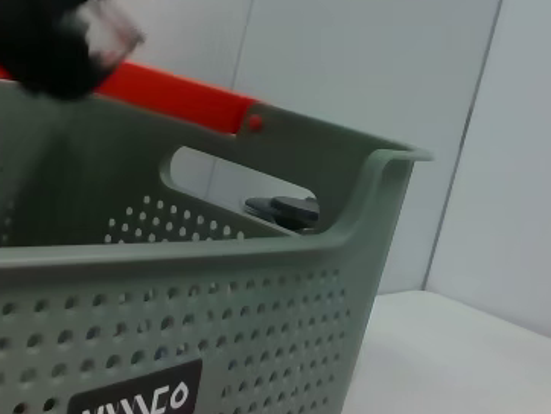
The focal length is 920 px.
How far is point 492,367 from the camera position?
0.810m

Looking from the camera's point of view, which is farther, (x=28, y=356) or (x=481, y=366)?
(x=481, y=366)

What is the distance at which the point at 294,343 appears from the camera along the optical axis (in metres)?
0.377

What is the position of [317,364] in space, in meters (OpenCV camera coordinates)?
(0.018, 0.067, 0.399)

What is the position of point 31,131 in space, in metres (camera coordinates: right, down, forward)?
(-0.143, -0.044, 0.543)

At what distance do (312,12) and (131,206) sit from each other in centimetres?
26.3

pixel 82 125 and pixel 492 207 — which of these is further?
pixel 492 207

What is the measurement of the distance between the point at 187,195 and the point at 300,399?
17.5 cm

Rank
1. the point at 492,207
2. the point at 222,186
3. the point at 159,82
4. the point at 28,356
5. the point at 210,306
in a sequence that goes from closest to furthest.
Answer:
the point at 28,356
the point at 210,306
the point at 159,82
the point at 222,186
the point at 492,207

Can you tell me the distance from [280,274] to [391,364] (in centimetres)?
42.3

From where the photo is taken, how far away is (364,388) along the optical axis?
0.682 m

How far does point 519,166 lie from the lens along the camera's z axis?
0.972m

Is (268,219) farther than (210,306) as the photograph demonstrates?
Yes

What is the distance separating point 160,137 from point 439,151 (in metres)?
0.487

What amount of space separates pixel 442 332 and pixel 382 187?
518mm

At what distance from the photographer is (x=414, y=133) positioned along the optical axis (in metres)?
0.918

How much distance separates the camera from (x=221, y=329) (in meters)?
0.330

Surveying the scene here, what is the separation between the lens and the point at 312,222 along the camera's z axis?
612mm

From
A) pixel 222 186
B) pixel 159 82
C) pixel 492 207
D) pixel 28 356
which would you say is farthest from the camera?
pixel 492 207

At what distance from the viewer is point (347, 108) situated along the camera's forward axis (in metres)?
0.813

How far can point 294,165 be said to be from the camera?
1.609ft

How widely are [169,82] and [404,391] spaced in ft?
1.004

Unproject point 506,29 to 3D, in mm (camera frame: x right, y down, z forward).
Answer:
(244, -188, 973)
